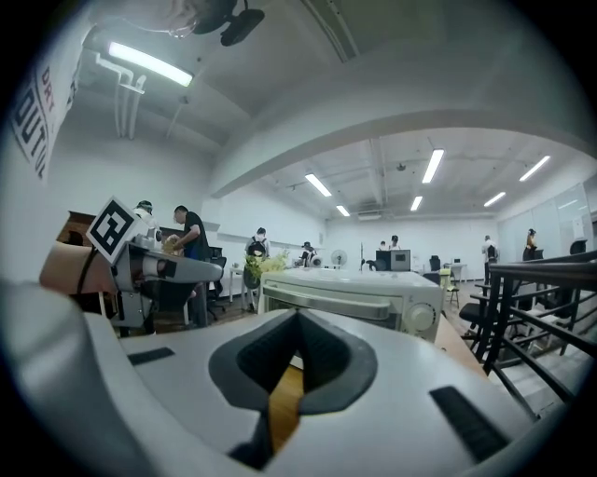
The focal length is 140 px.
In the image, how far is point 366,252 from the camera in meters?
5.367

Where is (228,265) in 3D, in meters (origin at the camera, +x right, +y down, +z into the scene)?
(-1.550, 0.586, 2.785)

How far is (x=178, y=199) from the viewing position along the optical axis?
6.628ft

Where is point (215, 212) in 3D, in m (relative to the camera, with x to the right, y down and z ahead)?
(-1.598, -0.488, 2.401)

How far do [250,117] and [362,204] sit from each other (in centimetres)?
510.7

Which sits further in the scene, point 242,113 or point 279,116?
point 242,113

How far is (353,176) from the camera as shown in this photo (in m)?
3.797

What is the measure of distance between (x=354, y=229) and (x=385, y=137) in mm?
3815

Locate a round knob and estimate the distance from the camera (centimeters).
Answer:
(422, 318), 17.0 centimeters

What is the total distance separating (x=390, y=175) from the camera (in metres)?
3.660

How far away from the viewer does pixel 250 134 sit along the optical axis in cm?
179.8

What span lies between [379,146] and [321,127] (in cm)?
232.6

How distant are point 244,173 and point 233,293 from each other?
8.313 ft

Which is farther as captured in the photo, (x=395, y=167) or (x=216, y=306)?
(x=395, y=167)

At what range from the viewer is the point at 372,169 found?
335.4 cm

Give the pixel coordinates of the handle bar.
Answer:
(340, 299)

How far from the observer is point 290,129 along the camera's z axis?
4.393 feet

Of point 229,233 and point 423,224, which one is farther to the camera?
point 423,224

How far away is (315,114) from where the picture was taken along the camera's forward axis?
3.854 ft
